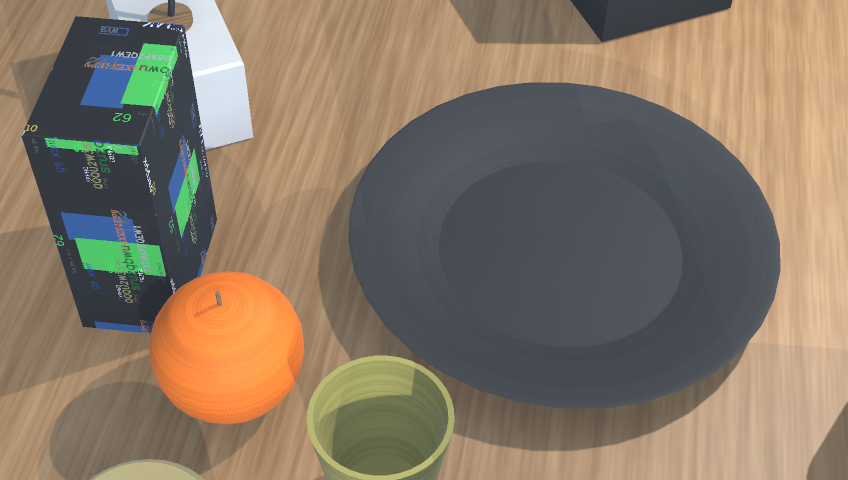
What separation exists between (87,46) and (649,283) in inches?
14.03

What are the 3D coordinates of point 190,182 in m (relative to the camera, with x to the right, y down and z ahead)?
(-0.135, -0.033, 0.728)

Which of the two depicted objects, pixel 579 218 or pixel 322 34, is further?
pixel 322 34

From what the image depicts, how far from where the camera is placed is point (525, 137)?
33.19 inches

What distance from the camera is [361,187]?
0.792 m

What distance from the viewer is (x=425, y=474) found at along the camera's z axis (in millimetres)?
608

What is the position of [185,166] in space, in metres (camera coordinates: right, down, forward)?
(-0.135, -0.042, 0.713)

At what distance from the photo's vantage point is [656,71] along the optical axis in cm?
90.2

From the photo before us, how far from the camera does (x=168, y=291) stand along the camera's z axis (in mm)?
711

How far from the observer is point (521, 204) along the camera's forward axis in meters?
0.811

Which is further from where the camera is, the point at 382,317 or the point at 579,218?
the point at 579,218

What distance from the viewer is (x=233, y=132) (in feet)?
2.757

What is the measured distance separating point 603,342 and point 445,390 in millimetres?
148

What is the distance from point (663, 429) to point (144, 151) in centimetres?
32.2

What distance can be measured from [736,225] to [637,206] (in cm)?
6.4

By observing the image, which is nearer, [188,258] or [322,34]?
[188,258]

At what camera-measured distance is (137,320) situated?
0.736 m
